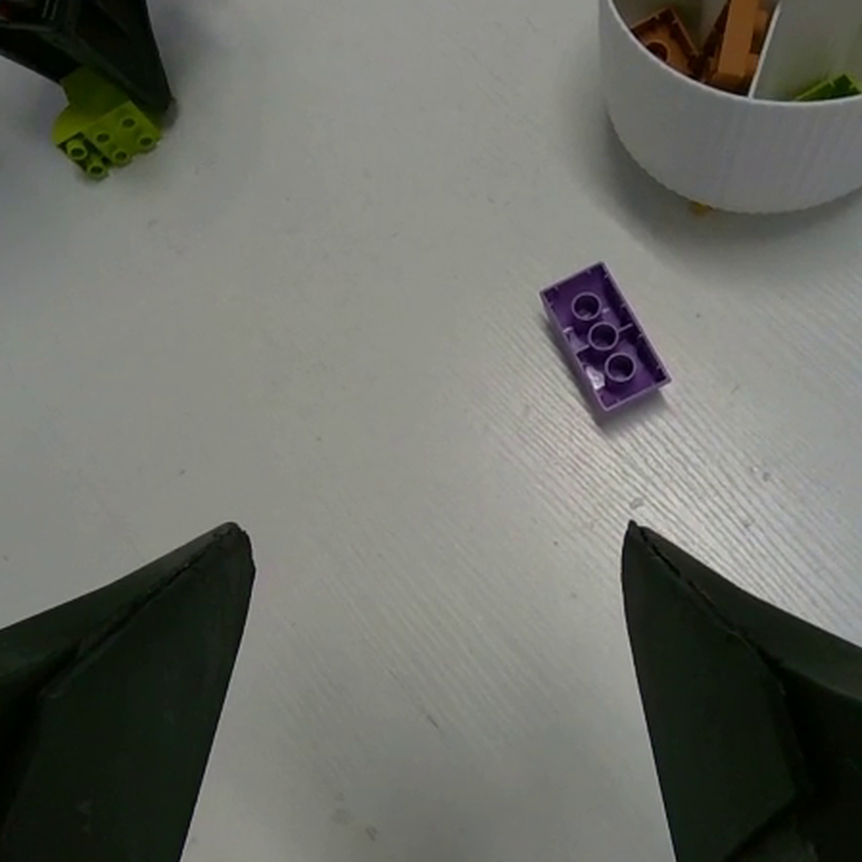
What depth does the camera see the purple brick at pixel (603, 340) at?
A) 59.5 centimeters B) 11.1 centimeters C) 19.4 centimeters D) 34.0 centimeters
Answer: D) 34.0 centimeters
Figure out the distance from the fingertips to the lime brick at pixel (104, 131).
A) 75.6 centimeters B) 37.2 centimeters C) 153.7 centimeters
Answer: B) 37.2 centimeters
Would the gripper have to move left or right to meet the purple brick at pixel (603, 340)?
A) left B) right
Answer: B) right
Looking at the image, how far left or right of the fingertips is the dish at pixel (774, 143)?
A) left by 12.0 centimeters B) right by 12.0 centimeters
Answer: B) right by 12.0 centimeters
